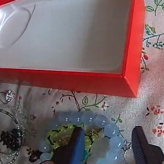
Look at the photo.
[request] Work out whether the surface at 44,45 or the surface at 80,69 is the more distant one. Answer in a sentence.
[reply] The surface at 44,45 is further.
[request] closest to cam between the surface at 23,87 and the surface at 124,104? Answer in a sentence.
[reply] The surface at 124,104 is nearer the lens.
[request] depth from camera for the surface at 44,147
Answer in centimeters. Tell me briefly.
[reply] 14.5 centimetres or so.
[request] How far from the camera would you say the surface at 110,93 is? Answer in centimeters. Tell me briefly.
[reply] Maybe 13.9 centimetres.
